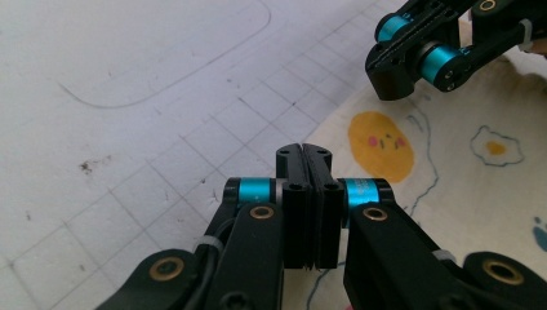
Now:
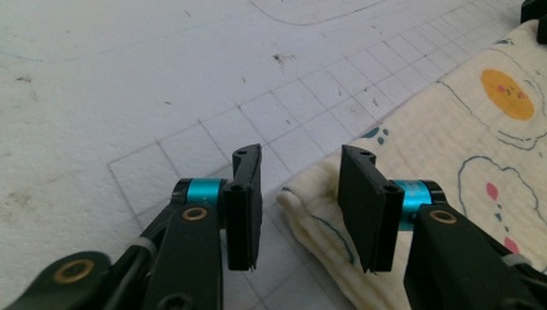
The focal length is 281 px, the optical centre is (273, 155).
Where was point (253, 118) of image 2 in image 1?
[30, 275]
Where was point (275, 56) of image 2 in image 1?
[83, 164]
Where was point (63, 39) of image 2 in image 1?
out of view
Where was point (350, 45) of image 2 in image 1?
[192, 118]
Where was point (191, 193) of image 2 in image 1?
on the gripper
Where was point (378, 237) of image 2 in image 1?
on the gripper
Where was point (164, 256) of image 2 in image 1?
on the gripper
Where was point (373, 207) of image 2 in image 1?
on the gripper
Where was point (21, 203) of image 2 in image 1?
out of view
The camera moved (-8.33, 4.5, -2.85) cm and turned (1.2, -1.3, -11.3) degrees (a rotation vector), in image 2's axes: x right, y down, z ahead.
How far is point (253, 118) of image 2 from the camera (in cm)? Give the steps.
In image 1: (30, 275)
Lens distortion: small
Without the rotation = (30, 275) rotated by (-1.2, 1.3, 11.3) degrees = (20, 231)
Parallax in x = 20 - 253 = -233 px
Pixels from centre = 20 - 273 = -253 px
Depth = (focal length * move right - pixels from centre * move ahead) / parallax = (281 * (-8.33) - (-253) * (-2.85)) / (-233) = (-2340.73 - 721.05) / (-233) = -3061.78 / (-233) = 13.1 cm
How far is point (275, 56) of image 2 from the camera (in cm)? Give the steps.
In image 1: (83, 164)
Lens distortion: small
Without the rotation = (83, 164) rotated by (-1.2, 1.3, 11.3) degrees = (94, 133)
Parallax in x = 94 - 275 = -181 px
Pixels from centre = 94 - 273 = -179 px
Depth = (focal length * move right - pixels from centre * move ahead) / parallax = (281 * (-8.33) - (-179) * (-2.85)) / (-181) = (-2340.73 - 510.15) / (-181) = -2850.88 / (-181) = 15.8 cm
